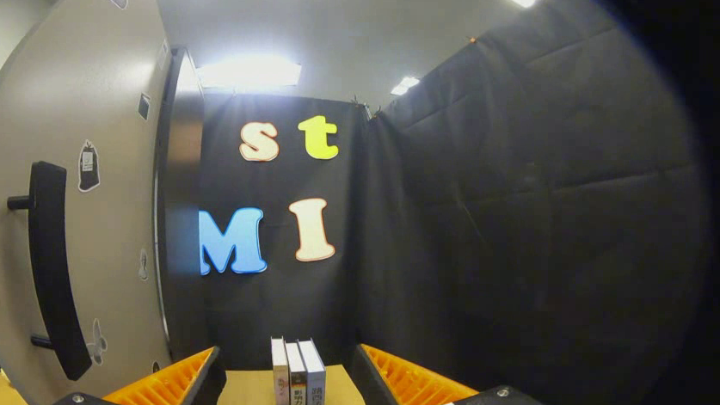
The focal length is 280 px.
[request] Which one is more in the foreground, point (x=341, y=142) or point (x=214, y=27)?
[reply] Going with point (x=341, y=142).
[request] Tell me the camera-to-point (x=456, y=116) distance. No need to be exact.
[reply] 70cm from the camera.
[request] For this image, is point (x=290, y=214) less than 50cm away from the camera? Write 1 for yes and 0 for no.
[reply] 0
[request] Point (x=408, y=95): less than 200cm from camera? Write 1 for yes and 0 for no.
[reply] 1
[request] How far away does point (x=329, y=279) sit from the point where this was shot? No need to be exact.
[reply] Close to 85cm.
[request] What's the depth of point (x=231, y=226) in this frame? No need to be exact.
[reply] Depth: 80cm.
